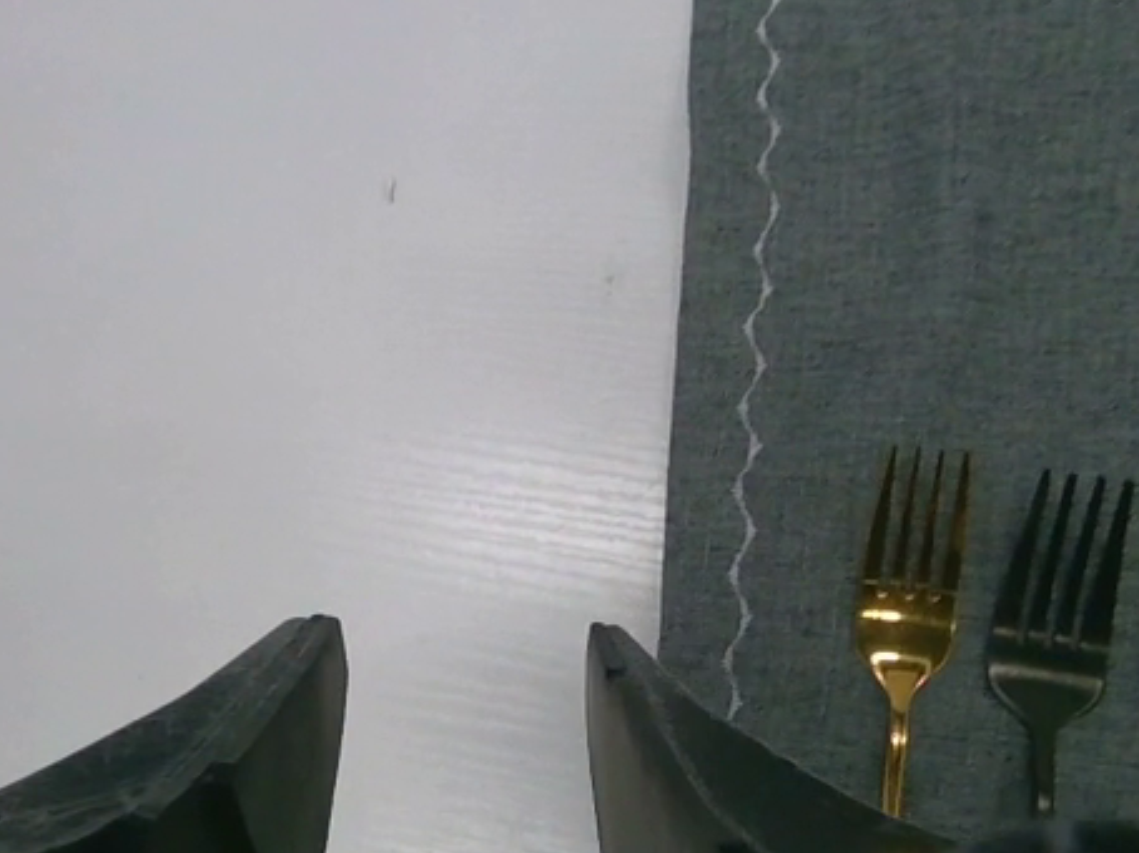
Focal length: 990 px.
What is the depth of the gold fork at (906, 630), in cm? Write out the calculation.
True span ~ 2.2 cm
Edges: (858, 625), (951, 636)
Apparent span = sqrt((951 - 858)**2 + (636 - 625)**2) = 94 px
Depth = focal length * true span / apparent span = 990 * 2.2 / 94 = 23.2 cm
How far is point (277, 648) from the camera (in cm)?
12.6
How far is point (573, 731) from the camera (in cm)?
26.7
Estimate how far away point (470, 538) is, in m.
0.278
